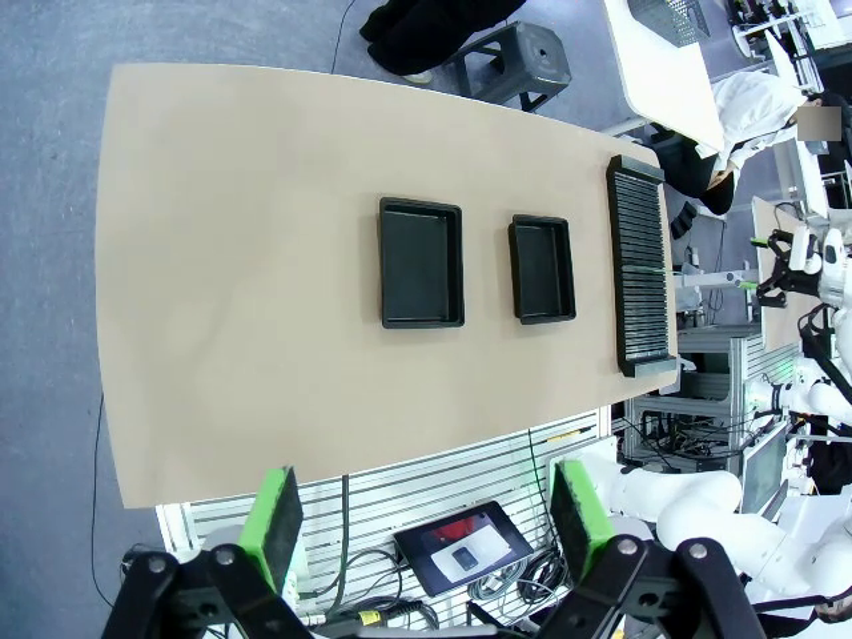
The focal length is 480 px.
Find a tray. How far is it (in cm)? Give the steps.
Pixel: (418, 232)
Opposite edges: (381, 263), (461, 261)
Apparent span = √((461 - 381)² + (263 - 261)²) = 80 px
Actual span ≈ 12.6 cm
Distance from the camera = focal length × actual span / apparent span = 480 × 12.6 / 80 = 75.6 cm
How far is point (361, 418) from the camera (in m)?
0.680
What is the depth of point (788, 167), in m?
3.945
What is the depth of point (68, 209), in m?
1.137
